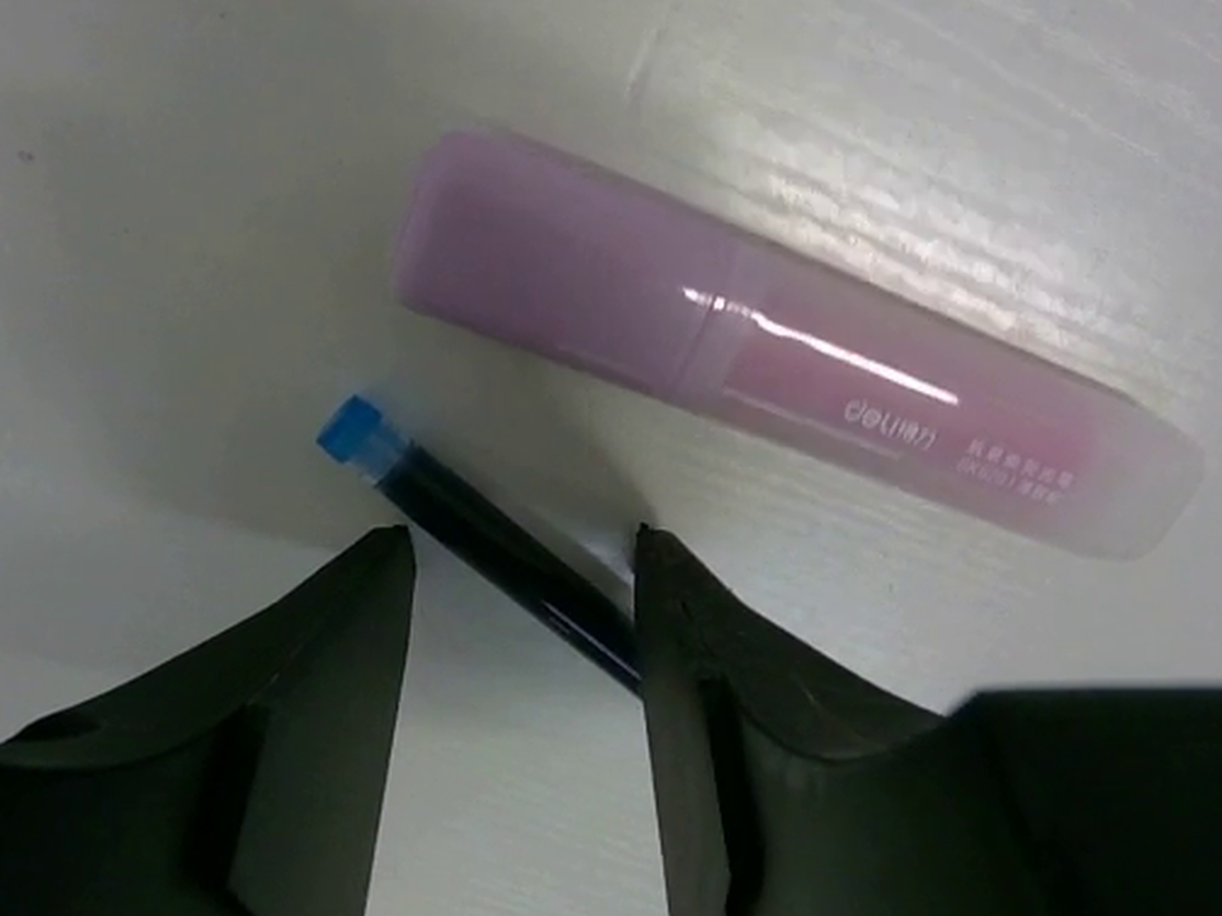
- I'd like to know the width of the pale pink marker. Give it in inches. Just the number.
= 0.9
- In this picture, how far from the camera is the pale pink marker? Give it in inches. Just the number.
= 4.5
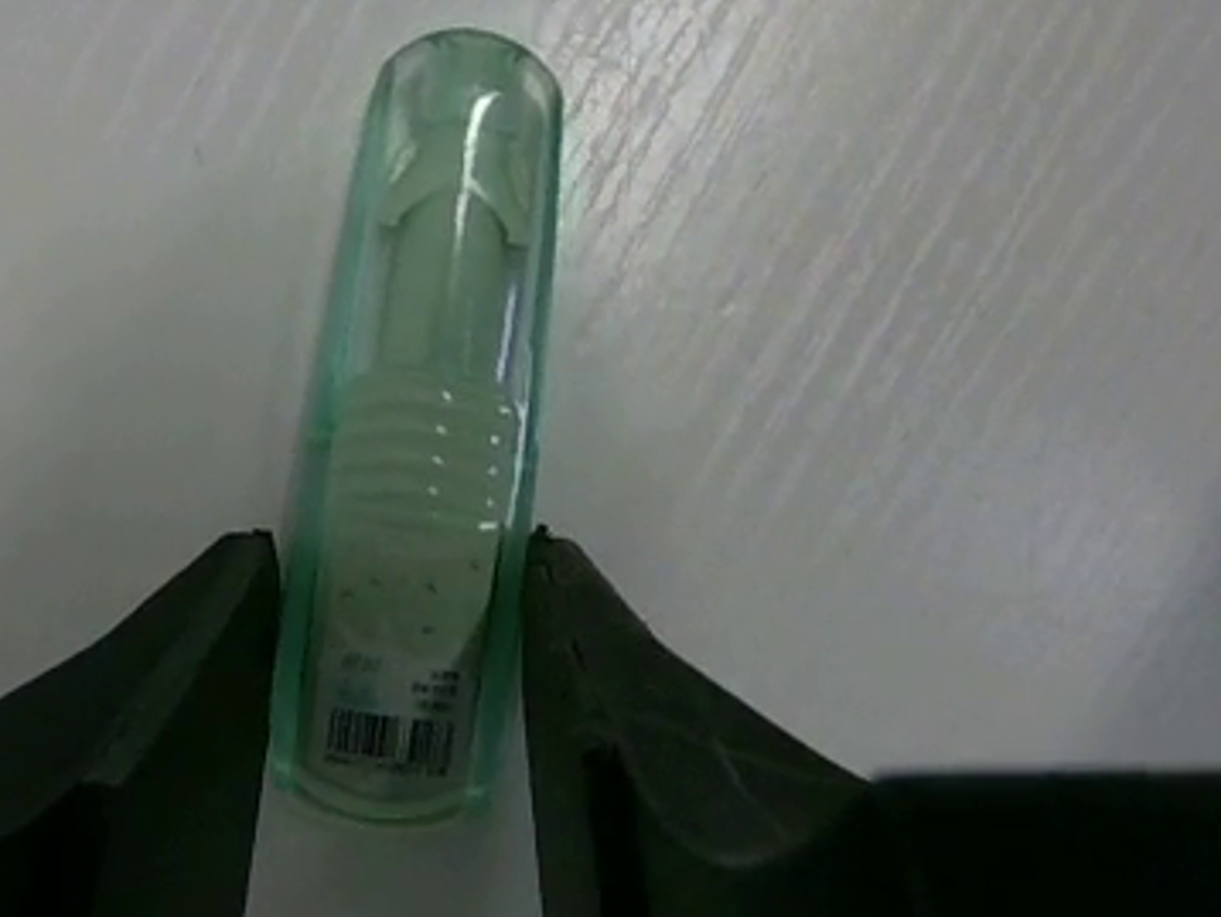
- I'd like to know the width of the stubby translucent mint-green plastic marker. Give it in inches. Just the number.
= 0.9
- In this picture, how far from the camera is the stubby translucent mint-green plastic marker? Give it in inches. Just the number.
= 5.5
